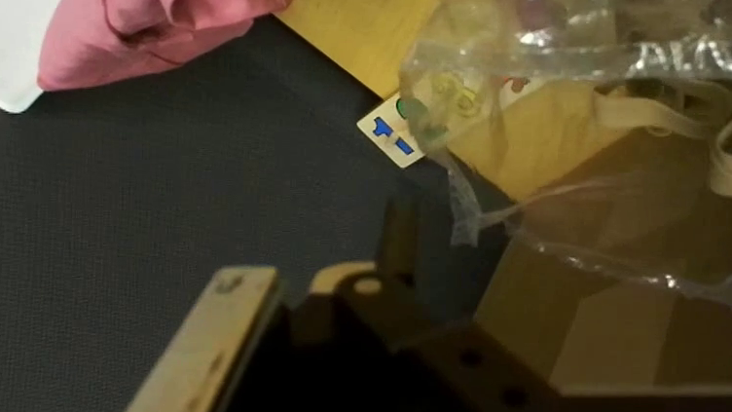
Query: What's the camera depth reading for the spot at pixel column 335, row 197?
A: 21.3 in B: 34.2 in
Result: A: 21.3 in
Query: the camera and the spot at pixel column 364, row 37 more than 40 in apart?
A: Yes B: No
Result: B: No
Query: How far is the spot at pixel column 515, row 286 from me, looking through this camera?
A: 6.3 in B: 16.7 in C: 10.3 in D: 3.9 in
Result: B: 16.7 in
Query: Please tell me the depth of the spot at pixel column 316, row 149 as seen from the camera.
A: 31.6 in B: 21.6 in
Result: B: 21.6 in
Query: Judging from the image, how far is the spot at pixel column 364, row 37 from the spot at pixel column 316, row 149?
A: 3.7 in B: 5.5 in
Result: A: 3.7 in
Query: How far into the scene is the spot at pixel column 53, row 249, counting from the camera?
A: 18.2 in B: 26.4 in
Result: A: 18.2 in
